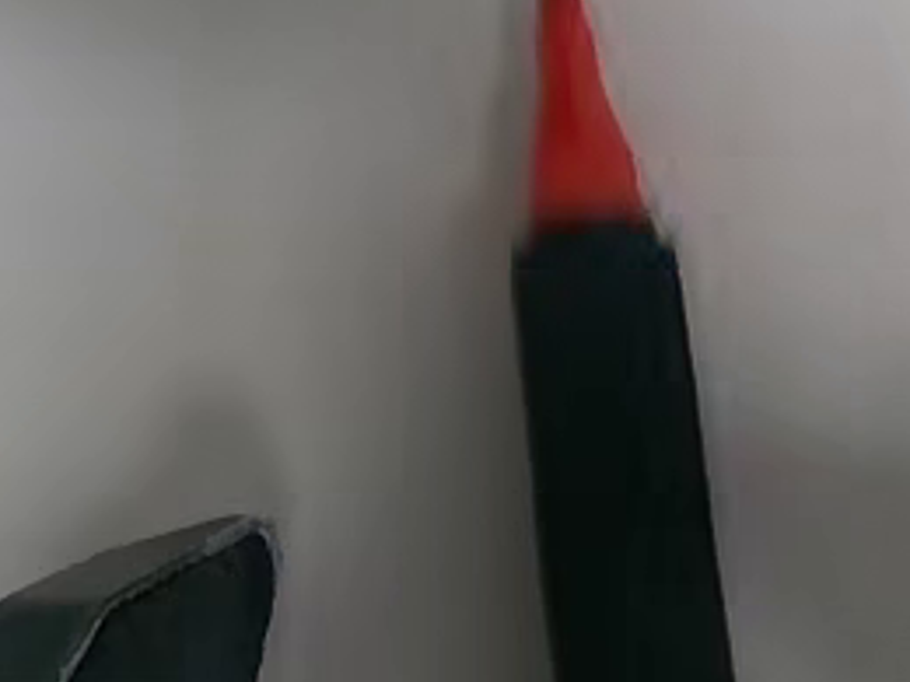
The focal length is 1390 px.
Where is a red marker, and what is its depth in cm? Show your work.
Position in the image: (628, 477)
Opposite edges: (547, 616), (717, 592)
Apparent size = sqrt((717 - 547)**2 + (616 - 592)**2) = 172 px
Actual size ~ 1.3 cm
Distance = focal length * actual size / apparent size = 1390 * 1.3 / 172 = 10.5 cm
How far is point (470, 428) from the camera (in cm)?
10.6
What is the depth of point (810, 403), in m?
0.109
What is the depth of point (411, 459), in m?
0.104
